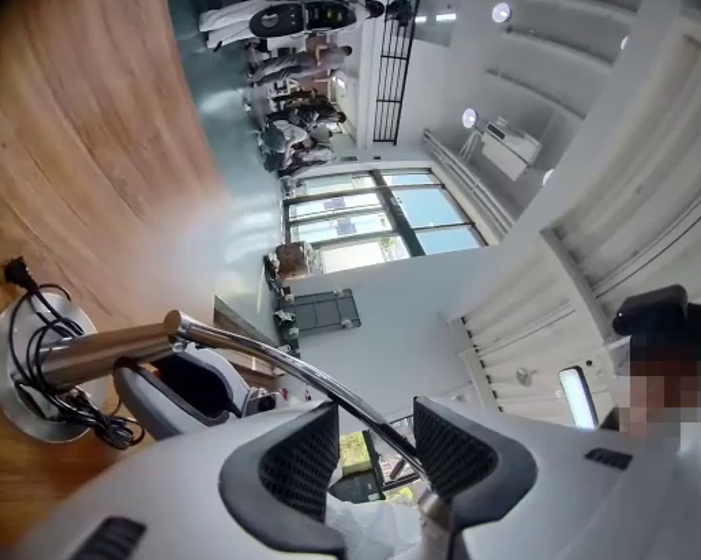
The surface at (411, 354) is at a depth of 8.9ft.
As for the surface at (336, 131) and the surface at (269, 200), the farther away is the surface at (336, 131).
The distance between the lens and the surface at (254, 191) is 9.3ft.
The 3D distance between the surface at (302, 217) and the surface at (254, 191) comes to 6.0ft.
